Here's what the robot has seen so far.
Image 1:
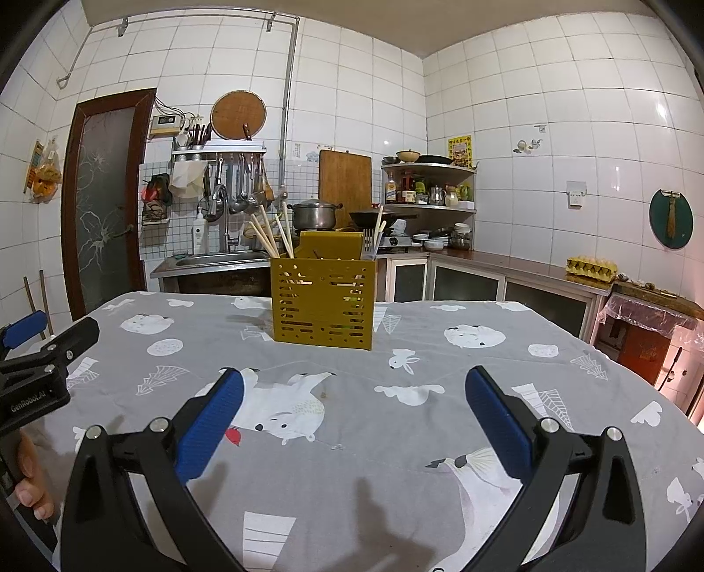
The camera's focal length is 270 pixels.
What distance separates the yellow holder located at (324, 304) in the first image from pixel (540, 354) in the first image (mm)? 347 millimeters
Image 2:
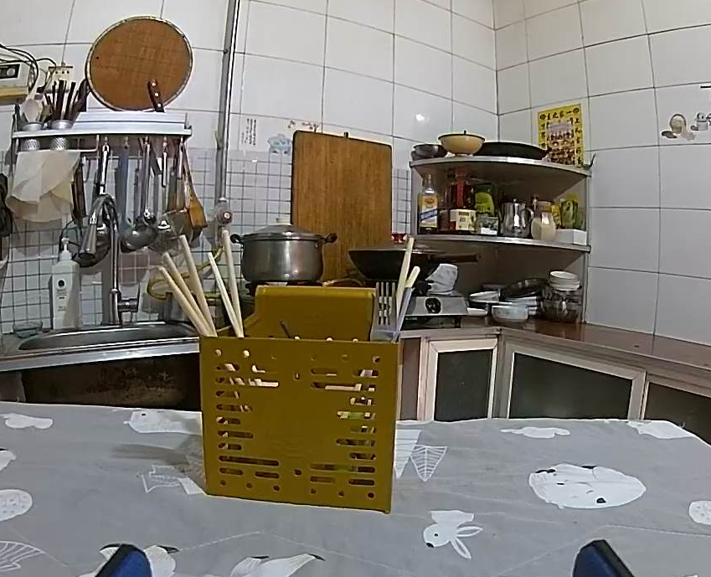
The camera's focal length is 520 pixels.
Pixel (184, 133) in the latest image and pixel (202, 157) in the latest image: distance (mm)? 137 millimeters
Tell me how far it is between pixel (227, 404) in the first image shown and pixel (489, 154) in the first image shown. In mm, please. 2211 millimeters
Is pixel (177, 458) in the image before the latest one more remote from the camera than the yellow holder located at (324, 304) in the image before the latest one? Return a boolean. false
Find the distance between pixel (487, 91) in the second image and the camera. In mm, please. 2397 millimeters
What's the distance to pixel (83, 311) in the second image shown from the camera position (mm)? 1508 millimeters
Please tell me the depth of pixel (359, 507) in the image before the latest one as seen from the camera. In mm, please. 141 millimeters
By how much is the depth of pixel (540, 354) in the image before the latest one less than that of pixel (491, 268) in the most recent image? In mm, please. 1927 millimeters
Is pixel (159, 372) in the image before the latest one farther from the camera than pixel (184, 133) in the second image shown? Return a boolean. false
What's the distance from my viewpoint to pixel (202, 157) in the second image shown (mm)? 1707 millimeters
